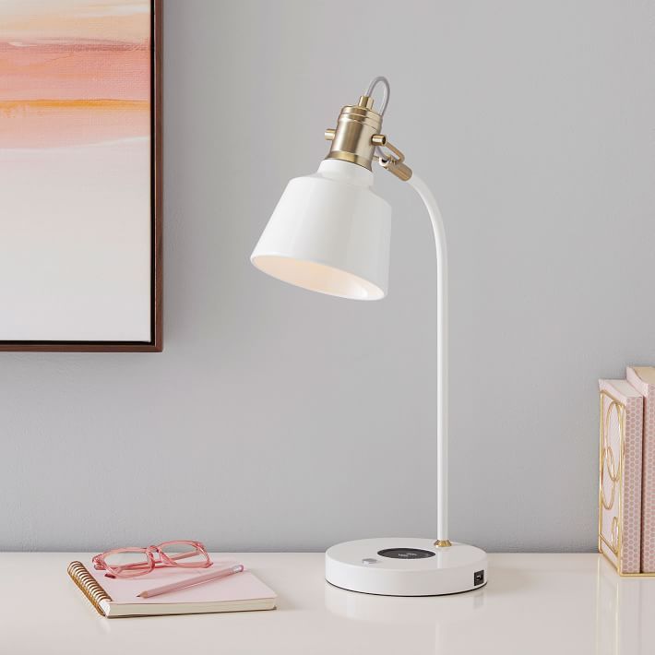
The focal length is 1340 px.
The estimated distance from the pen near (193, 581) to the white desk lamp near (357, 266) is 0.4 m.
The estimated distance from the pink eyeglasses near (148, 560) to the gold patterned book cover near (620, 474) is 0.5 m.
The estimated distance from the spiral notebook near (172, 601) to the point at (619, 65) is 0.8 m.
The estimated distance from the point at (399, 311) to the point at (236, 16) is 0.4 m.
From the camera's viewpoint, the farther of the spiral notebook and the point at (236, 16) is the point at (236, 16).
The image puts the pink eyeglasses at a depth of 1.4 m.
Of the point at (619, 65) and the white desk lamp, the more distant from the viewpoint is the point at (619, 65).
